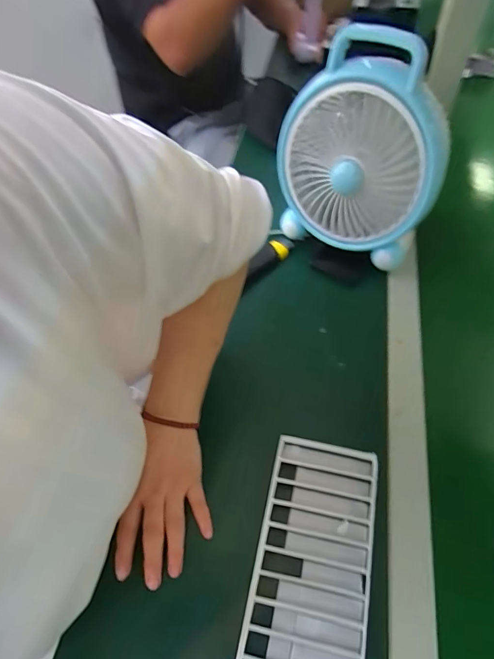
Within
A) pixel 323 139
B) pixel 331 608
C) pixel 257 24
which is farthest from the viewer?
pixel 257 24

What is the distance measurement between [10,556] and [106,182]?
0.233 m

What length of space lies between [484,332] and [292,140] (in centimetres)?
48.5

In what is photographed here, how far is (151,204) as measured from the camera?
0.912ft

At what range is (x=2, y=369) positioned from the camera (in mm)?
210

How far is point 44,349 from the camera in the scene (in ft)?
0.760

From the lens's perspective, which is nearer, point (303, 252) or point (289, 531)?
point (289, 531)

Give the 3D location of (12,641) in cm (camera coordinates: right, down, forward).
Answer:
(-16.5, 22.0, 24.6)

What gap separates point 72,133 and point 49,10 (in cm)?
128.5

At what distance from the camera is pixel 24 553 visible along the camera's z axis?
0.235 meters

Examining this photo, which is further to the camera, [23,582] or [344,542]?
[344,542]

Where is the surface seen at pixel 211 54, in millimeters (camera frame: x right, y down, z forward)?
(-84, -675, 1128)

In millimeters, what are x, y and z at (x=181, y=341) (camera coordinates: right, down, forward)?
(-67, 16, 407)

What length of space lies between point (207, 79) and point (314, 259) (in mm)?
815

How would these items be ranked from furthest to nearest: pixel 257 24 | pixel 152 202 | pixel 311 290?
pixel 257 24 > pixel 311 290 > pixel 152 202

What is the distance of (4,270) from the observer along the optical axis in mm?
200

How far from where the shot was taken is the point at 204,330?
40.3cm

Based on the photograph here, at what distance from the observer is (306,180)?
0.583 m

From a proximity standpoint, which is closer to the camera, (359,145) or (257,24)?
(359,145)

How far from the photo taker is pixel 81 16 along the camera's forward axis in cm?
120.2

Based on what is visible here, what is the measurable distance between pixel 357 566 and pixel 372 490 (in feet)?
0.261

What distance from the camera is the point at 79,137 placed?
231mm
